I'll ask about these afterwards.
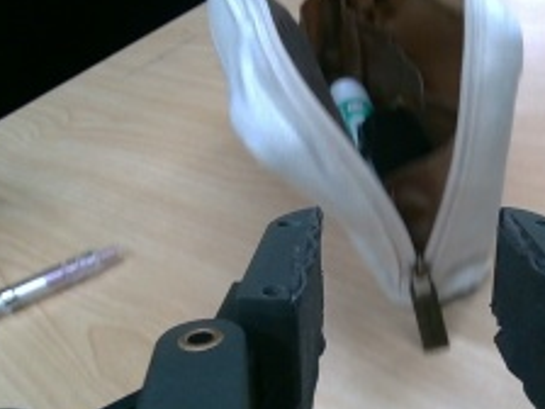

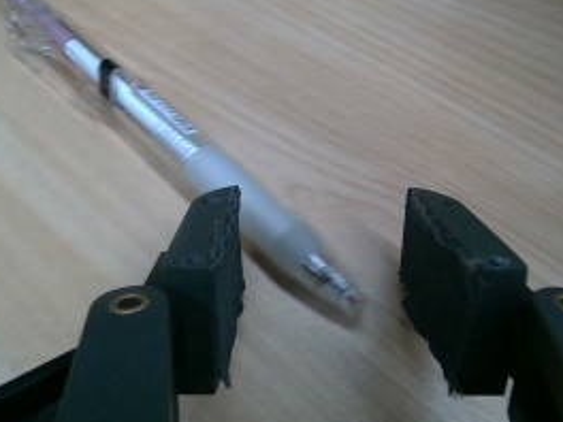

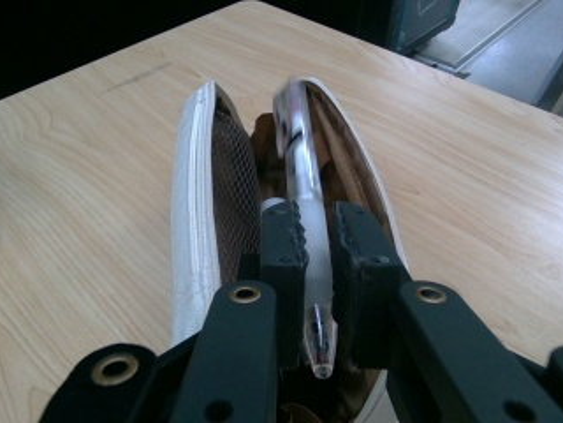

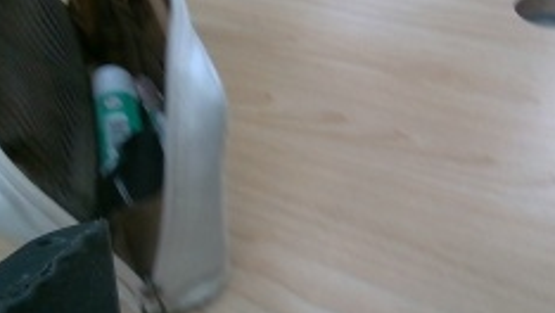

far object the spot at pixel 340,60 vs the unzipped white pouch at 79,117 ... the spot at pixel 340,60
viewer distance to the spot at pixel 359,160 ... 27.5 centimeters
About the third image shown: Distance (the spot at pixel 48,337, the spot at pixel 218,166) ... 15.2 centimeters
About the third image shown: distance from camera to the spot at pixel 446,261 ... 26.9 centimeters
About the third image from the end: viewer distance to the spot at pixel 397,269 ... 11.1 centimeters
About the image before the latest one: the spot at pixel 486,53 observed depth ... 172.8 centimeters
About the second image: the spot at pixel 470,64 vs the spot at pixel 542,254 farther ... the spot at pixel 470,64
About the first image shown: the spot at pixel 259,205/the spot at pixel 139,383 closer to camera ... the spot at pixel 139,383
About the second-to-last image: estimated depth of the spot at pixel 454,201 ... 30.5 centimeters
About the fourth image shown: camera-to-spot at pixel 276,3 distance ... 40.3 centimeters
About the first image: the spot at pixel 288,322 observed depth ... 7.2 centimeters
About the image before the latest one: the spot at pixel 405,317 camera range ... 6.7 centimeters
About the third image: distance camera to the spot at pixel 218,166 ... 23.3 centimeters
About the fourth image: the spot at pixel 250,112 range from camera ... 31.5 centimeters
